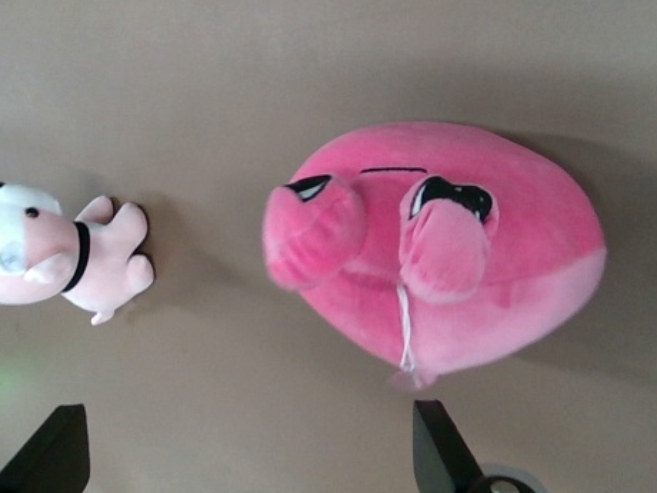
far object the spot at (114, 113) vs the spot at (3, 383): the spot at (3, 383)
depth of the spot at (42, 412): 80.2 cm
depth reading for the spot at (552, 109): 34.9 cm
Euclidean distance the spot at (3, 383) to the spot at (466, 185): 86.1 cm
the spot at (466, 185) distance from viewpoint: 26.2 cm
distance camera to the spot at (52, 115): 62.0 cm
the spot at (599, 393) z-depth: 38.0 cm
